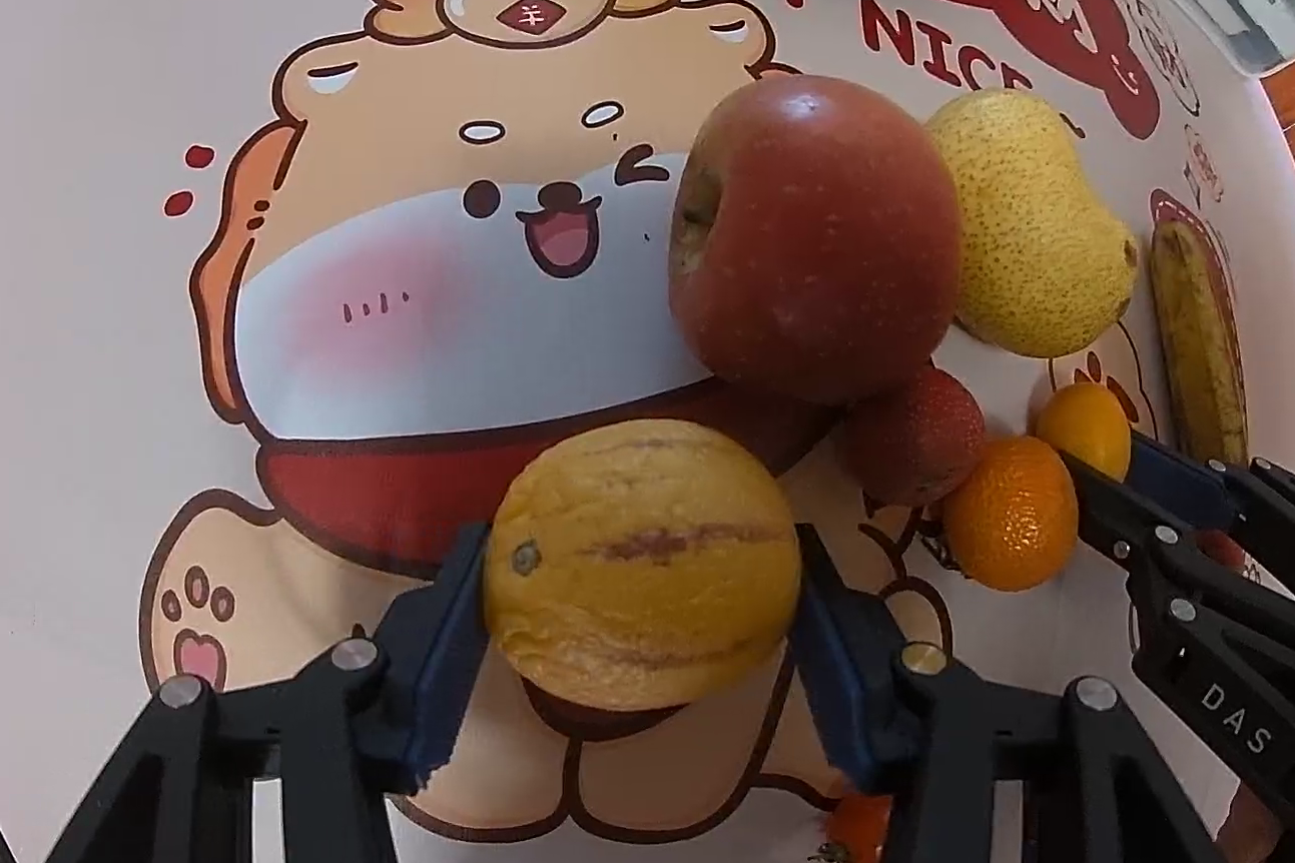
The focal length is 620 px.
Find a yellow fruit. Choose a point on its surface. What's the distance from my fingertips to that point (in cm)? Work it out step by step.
Where the fingertips would meet: at (629, 544), depth ≈ 13.1 cm
Yellow fruit: at (642, 565), depth ≈ 8.0 cm
Ahead = object depth − fingertip depth = 8.0 − 13.1 = -5.1 cm
Right of the fingertips ≈ 0.2 cm
Down from the fingertips ≈ -1.0 cm
Total distance = √(ahead² + right² + down²) = √((-5.1)² + 0.2² + (-1.0)²) = 5.2 cm
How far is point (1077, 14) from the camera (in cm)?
23.6
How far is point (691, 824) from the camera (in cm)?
12.1
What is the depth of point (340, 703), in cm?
6.3
